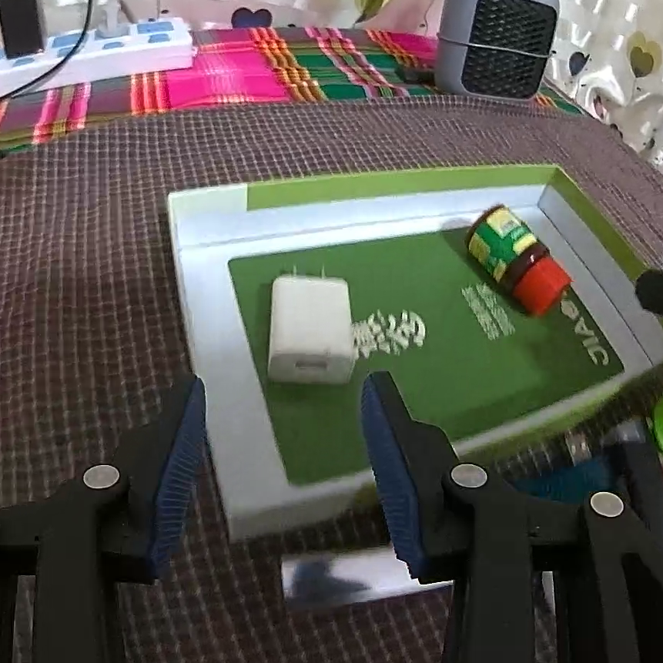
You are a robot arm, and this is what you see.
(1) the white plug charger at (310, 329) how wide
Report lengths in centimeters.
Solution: approximately 3.3 centimeters
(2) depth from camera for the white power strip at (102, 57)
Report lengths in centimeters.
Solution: approximately 36.0 centimeters
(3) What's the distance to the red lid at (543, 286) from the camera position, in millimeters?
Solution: approximately 208 millimeters
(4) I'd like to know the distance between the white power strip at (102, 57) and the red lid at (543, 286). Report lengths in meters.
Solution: approximately 0.372 meters
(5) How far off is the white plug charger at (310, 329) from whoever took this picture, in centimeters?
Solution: approximately 18.1 centimeters
